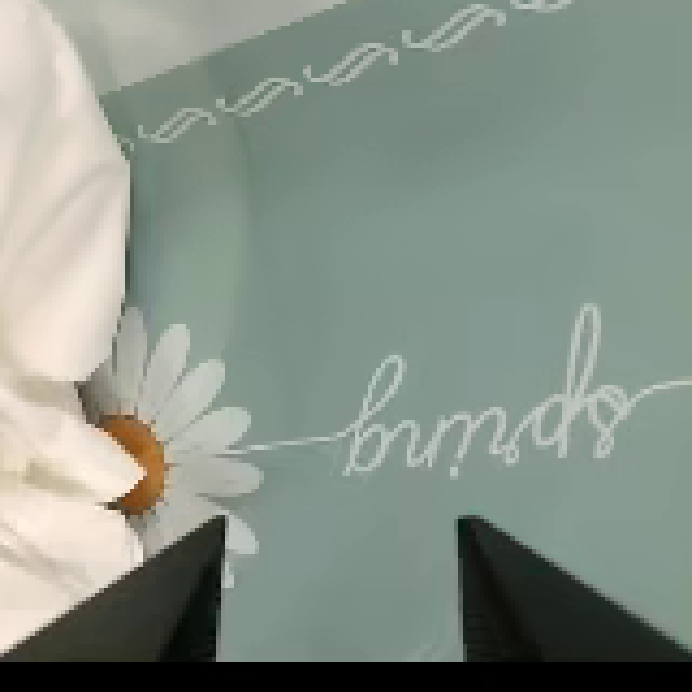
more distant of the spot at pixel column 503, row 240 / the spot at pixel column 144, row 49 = spot at pixel column 144, row 49
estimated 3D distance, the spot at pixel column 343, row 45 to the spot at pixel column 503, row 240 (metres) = 0.083
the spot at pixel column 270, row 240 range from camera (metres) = 0.344
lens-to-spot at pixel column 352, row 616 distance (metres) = 0.347
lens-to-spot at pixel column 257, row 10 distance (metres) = 0.335
